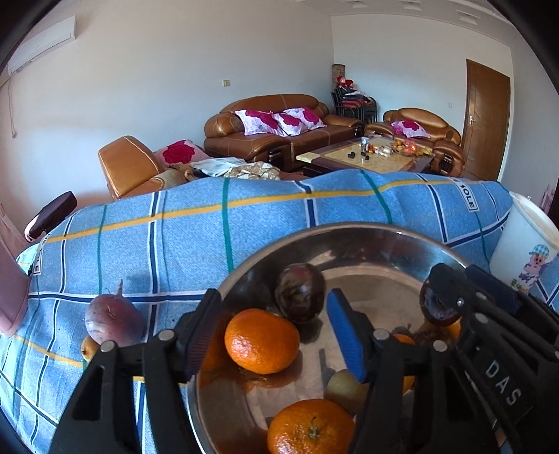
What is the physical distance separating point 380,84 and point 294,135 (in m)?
2.460

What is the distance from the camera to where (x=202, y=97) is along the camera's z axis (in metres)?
1.977

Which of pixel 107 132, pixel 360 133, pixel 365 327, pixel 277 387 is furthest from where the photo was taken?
pixel 360 133

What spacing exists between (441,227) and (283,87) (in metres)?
3.315

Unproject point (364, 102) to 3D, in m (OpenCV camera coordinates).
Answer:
(1.540, -2.302, 2.830)

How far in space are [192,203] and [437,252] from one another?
0.235 meters

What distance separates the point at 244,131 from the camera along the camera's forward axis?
2.051 meters

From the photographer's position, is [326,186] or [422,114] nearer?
[326,186]

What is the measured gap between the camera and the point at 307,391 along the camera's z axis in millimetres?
113

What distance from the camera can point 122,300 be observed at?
13.4 centimetres

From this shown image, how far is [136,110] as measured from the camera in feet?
5.084

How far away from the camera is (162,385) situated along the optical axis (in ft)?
0.155

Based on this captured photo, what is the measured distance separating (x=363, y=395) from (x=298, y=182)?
0.187 meters

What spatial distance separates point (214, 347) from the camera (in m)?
0.118

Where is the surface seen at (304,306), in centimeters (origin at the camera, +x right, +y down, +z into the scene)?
(2.1, 4.6, 14.1)

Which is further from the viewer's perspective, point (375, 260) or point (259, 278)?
point (375, 260)

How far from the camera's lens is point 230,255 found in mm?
188
